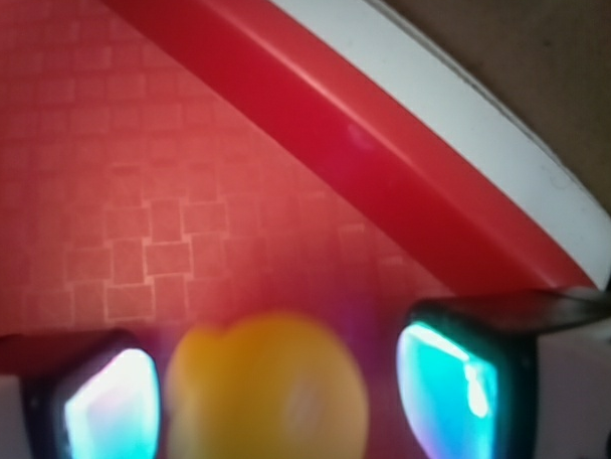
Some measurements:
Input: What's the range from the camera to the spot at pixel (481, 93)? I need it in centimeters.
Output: Roughly 10.6 centimeters
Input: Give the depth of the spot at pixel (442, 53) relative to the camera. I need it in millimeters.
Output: Roughly 105 millimeters
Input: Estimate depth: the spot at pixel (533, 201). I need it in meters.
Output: Roughly 0.102 meters
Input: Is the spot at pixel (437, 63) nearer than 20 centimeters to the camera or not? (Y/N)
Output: Y
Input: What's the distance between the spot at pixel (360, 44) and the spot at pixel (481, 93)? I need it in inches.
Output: Roughly 1.7 inches
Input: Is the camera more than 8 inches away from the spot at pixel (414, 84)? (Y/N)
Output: N
